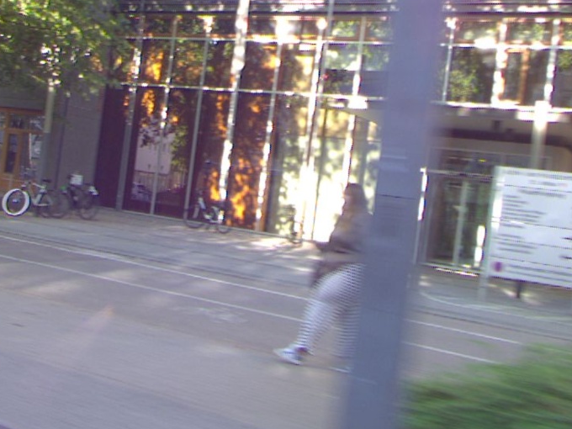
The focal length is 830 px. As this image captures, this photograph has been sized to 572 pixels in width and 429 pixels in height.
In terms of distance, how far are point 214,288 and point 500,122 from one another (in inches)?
370

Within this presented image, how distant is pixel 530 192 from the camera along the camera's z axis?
1441 centimetres

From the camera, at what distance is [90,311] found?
28.5ft

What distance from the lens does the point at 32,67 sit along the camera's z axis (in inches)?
1012

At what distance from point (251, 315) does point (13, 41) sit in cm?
1617

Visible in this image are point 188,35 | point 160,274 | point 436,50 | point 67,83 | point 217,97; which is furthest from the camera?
point 217,97

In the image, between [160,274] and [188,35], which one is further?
[188,35]

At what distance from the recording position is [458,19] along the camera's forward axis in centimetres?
374

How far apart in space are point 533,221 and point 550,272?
0.87 meters

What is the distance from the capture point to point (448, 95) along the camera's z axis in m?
3.74

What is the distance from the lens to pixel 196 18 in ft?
91.5

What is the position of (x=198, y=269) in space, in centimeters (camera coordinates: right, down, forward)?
(-152, 91, 1408)

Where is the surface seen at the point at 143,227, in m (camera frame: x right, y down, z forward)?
(-3.91, 0.35, 22.38)

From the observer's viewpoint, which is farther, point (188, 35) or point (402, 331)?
point (188, 35)

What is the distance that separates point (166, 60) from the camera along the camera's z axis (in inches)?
1323

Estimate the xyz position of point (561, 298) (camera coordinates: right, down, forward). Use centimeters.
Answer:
(549, 162, 1740)

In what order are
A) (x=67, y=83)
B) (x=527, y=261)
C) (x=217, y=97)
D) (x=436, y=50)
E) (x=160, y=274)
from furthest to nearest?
(x=217, y=97), (x=67, y=83), (x=527, y=261), (x=160, y=274), (x=436, y=50)

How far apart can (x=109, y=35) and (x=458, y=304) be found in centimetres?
1399

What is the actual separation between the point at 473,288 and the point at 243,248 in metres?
5.64

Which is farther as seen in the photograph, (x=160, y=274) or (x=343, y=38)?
(x=343, y=38)

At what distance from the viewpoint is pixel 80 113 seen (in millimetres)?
28365

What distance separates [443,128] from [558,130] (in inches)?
658

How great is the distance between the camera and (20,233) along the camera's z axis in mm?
16305
